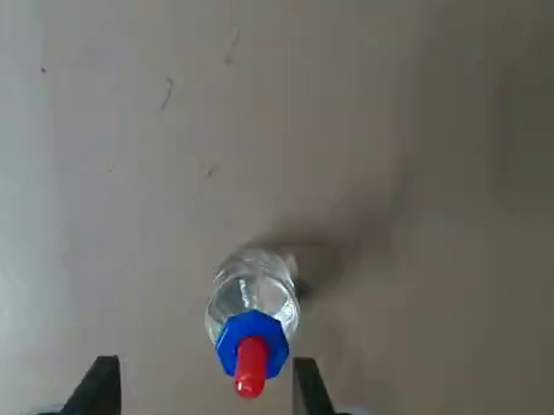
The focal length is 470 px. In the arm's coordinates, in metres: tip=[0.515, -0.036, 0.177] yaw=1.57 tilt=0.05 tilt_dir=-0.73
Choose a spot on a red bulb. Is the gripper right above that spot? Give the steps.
Red bulb: at (252, 367)
Spot straight below the gripper: (229, 257)
Gap right in the image: about 0.015 m
Gap up in the image: about -0.024 m
Image right, in the arm's axes = (cos(yaw), sin(yaw)) = (cos(1.57), sin(1.57)) = (0.001, 1.000)
Image up, in the arm's axes = (-sin(yaw), cos(yaw)) = (-1.000, 0.001)
Move = gap right * image right + gap up * image up = 0.015 * (0.001, 1.000) + (-0.024) * (-1.000, 0.001) = (0.024, 0.015) m
New position = tip + move = (0.515, -0.036) + (0.024, 0.015) = (0.539, -0.021) m
Distance to move = sqrt(0.024^2 + 0.015^2) = 0.028 m
Lined up (within 0.02 m)? 0.028 >= 0.02, so no
